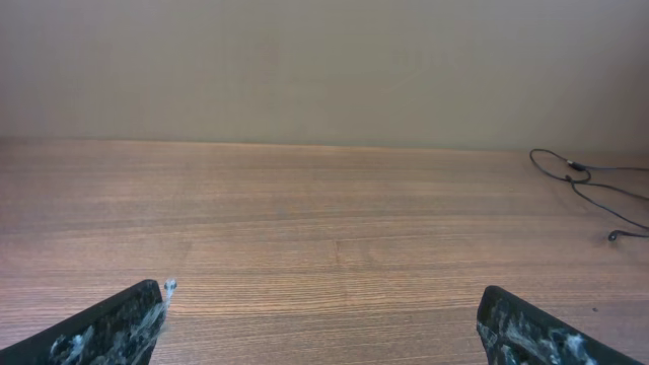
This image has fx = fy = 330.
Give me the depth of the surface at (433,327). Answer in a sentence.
The z-distance from the camera to the surface at (433,327) is 29.6 cm.
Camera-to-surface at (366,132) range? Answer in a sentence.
The surface at (366,132) sits 63.9 cm from the camera.
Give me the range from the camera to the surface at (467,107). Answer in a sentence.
The camera sees the surface at (467,107) at a depth of 63.7 cm.
